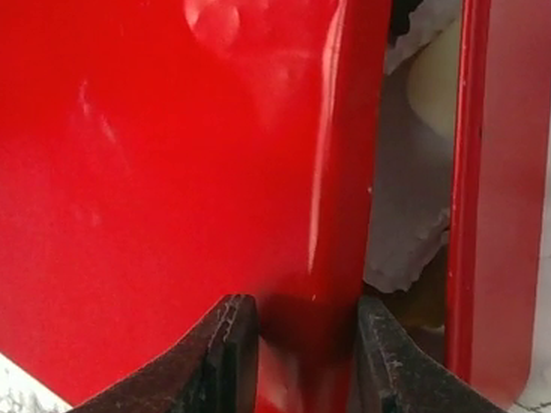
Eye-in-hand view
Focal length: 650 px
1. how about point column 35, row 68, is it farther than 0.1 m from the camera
Yep.
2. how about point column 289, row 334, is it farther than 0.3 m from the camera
Nope.
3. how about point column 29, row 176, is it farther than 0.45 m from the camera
Nope.
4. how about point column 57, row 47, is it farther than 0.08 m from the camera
Yep.
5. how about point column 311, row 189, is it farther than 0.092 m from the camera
Yep.
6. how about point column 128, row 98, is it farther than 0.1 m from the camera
Yep.
